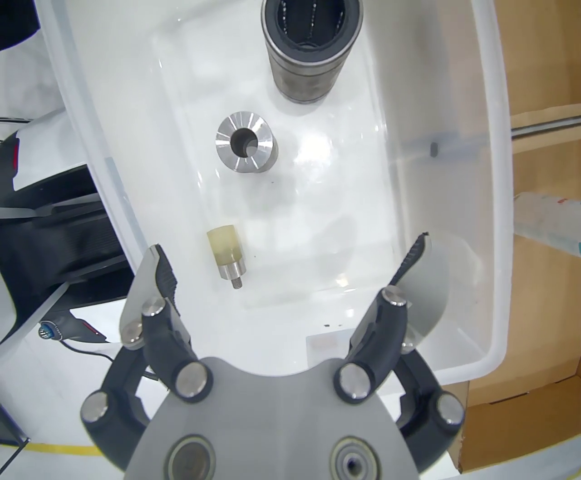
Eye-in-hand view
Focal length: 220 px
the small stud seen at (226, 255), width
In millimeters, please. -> 26mm.
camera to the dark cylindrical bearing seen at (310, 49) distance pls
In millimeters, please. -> 109mm.
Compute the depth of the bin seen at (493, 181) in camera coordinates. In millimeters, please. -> 94mm.
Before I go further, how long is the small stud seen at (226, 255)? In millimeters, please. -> 65mm.
